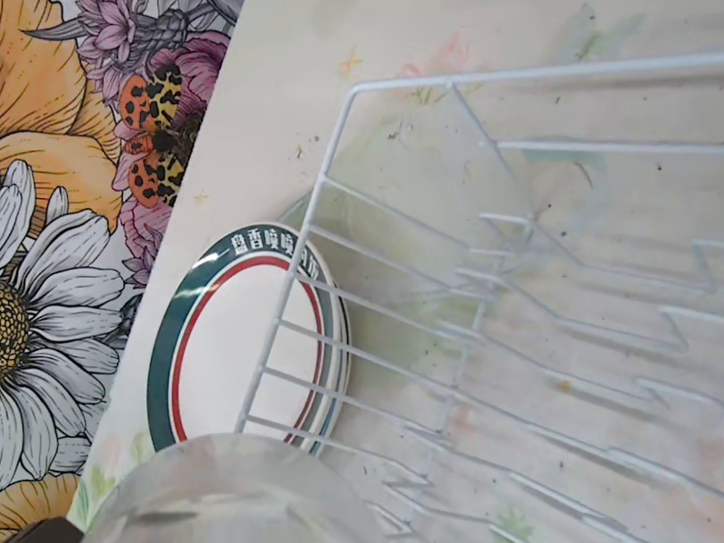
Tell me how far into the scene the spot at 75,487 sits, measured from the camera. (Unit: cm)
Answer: 66.5 cm
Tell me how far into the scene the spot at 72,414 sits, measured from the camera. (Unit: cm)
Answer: 65.0 cm
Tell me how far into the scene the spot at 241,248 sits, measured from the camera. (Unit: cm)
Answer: 47.1 cm
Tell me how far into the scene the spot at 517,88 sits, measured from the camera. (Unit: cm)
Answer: 42.0 cm
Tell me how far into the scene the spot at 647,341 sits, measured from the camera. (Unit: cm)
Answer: 32.6 cm
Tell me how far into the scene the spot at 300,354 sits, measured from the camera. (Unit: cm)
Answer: 42.5 cm
